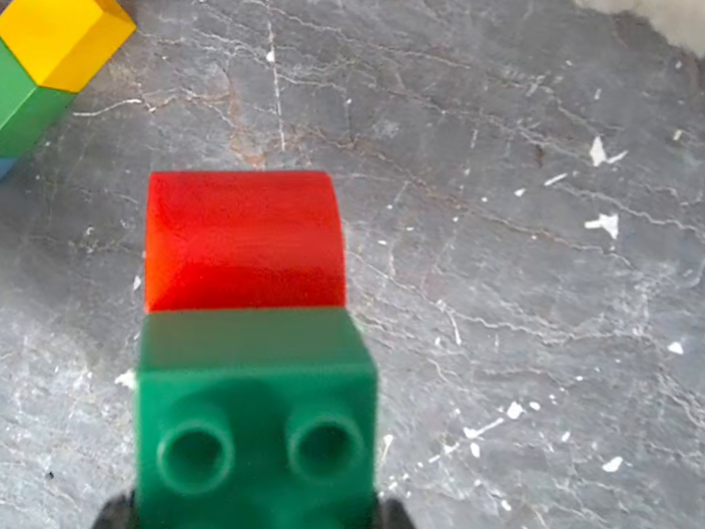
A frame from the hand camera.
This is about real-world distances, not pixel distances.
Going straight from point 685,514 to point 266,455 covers 23 cm.
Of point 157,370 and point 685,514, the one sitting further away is point 685,514.
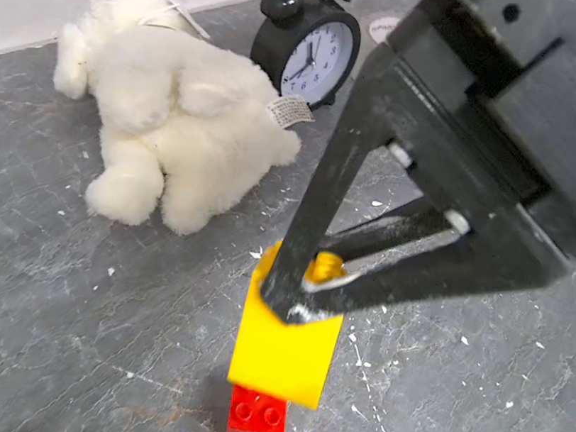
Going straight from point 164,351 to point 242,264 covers 9 cm.
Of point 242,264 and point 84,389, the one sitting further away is point 242,264.
